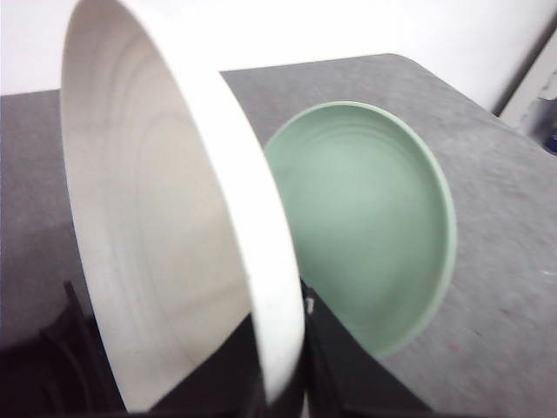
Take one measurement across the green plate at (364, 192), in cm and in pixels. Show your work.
True size ≈ 18.6 cm
Edges: (336, 102), (407, 341)
Size in the image = √((407 - 336)² + (341 - 102)²) = 249 px
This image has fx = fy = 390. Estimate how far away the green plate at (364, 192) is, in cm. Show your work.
Depth = focal length · true size / size in the image = 390 · 18.6 / 249 = 29.1 cm
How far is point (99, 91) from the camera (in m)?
0.181
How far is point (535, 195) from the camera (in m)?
0.611
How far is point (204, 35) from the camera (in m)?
0.616
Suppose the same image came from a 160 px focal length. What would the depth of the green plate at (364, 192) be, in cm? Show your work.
Depth = focal length · true size / size in the image = 160 · 18.6 / 249 = 12.0 cm
